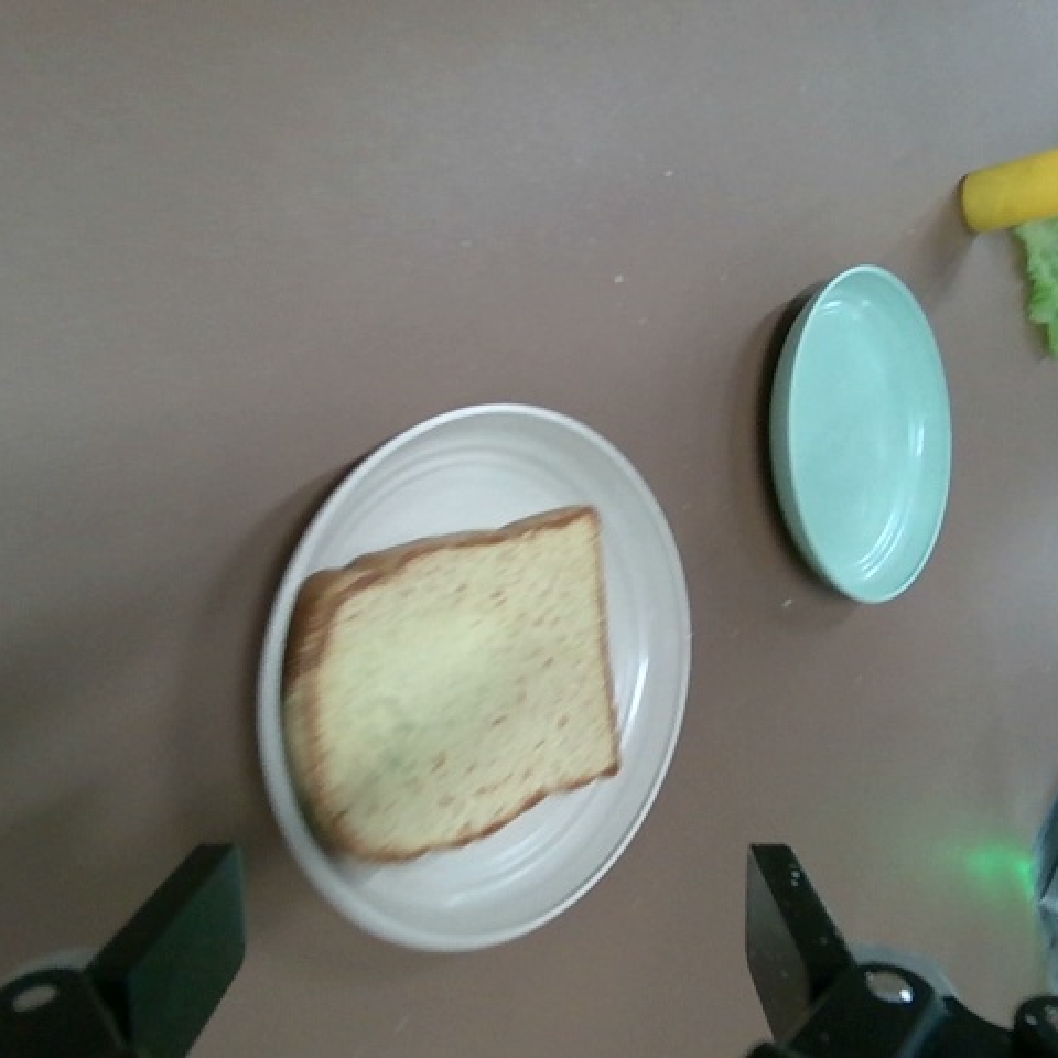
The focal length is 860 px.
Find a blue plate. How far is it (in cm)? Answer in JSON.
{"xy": [860, 408], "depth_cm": 54.0}
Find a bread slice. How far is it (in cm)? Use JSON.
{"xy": [448, 677], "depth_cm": 31.1}
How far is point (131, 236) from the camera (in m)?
0.254
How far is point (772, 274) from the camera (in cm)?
48.1
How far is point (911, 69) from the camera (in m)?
0.600
